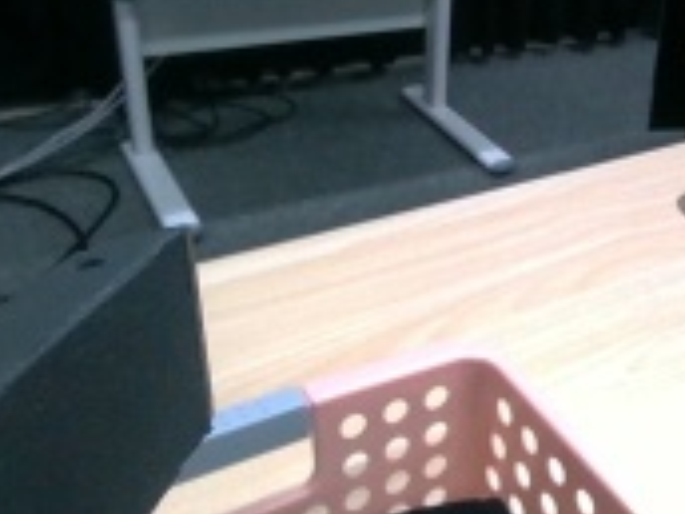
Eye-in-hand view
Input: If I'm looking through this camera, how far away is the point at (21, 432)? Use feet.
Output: ~0.2 feet.
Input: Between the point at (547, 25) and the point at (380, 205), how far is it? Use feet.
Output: ~3.7 feet.
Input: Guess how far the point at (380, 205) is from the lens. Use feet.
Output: ~6.3 feet.
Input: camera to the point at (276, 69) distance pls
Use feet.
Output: ~8.2 feet.
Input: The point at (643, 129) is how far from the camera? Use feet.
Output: ~7.4 feet.
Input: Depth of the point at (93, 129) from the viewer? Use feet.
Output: ~7.5 feet.
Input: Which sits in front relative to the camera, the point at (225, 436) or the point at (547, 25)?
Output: The point at (225, 436).
